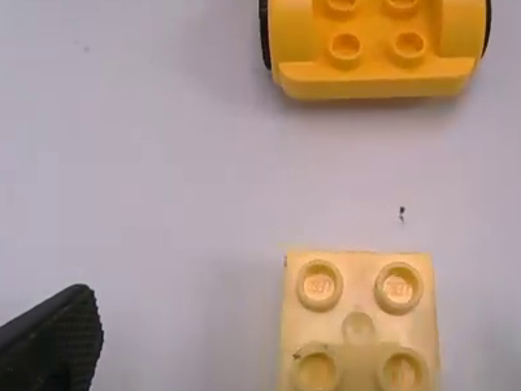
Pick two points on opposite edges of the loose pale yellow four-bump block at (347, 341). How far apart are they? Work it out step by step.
True span ≈ 3.2 cm
Edges: (279, 341), (438, 341)
Span in the image = 438 − 279 = 159 px
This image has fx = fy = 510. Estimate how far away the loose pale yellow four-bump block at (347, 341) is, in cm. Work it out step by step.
Depth = focal length × true span ÷ span in the image = 510 × 3.2 ÷ 159 = 10.3 cm
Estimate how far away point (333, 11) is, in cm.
13.5
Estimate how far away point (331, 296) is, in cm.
10.4
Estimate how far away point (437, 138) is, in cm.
14.3
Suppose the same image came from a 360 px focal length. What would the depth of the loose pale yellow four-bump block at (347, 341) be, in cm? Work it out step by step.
Depth = focal length × true span ÷ span in the image = 360 × 3.2 ÷ 159 = 7.2 cm
